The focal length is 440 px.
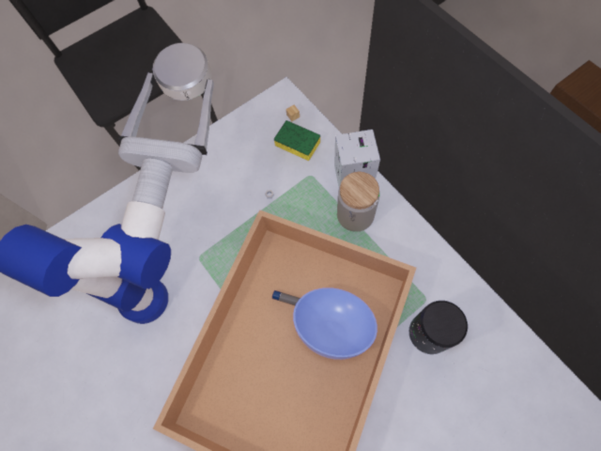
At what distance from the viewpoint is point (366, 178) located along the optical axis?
77.4 cm

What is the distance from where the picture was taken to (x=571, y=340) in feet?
3.96

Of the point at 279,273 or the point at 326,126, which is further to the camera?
the point at 326,126

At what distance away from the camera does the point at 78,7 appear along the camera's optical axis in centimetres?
159.1

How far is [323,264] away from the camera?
83.9 cm

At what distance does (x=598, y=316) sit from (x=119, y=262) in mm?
1074

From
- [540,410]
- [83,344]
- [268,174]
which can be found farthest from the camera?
[268,174]

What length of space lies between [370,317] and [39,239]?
0.51 metres

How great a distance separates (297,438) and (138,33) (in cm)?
159.3

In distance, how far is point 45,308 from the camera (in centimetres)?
84.1

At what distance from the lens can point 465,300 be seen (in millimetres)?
804

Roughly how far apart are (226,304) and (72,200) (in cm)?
149.0

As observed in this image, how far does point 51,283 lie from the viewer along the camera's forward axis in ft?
1.69

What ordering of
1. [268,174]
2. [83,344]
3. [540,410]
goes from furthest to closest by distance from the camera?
[268,174] → [83,344] → [540,410]

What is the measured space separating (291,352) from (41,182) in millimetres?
1744

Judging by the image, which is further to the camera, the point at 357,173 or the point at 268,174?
the point at 268,174

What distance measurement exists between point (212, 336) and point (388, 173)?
966 mm

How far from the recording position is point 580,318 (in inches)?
43.63

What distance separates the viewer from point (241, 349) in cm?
78.8

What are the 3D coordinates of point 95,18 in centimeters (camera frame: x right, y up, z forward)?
(-111.7, 112.7, 237.9)

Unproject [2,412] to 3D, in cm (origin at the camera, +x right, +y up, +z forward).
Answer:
(-52.8, -33.0, 77.4)

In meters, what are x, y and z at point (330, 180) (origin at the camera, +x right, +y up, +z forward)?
(0.062, 0.093, 0.912)
